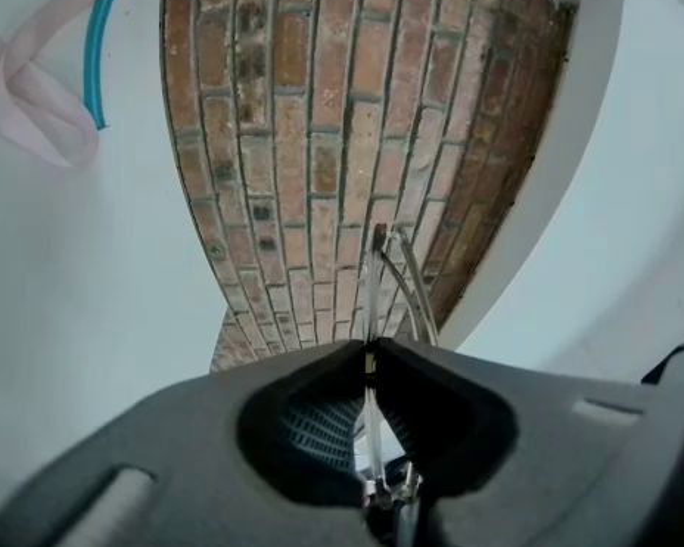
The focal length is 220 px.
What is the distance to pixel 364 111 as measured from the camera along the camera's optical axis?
294 millimetres

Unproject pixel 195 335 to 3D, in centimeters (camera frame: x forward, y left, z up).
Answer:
(46.6, 32.8, -14.6)

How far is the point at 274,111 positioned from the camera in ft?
0.942

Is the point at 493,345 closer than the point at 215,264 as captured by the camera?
No

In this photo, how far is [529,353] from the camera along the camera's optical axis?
610 millimetres

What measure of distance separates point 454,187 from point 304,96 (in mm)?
340

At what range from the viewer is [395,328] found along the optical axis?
2.743ft

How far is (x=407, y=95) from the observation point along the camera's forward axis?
0.274 metres

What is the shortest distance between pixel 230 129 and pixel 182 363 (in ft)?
1.493

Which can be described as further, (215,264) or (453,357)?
(215,264)

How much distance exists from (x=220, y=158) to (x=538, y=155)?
604 millimetres

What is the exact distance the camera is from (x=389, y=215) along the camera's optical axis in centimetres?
44.7

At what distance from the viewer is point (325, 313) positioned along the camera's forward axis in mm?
691

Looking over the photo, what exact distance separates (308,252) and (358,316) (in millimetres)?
315

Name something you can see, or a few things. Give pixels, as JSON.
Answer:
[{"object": "pink strap", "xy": [25, 102]}]

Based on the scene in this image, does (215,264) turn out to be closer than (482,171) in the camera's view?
No

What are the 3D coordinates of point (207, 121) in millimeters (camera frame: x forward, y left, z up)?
(287, 229, 235)

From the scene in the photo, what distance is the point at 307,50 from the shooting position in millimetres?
225
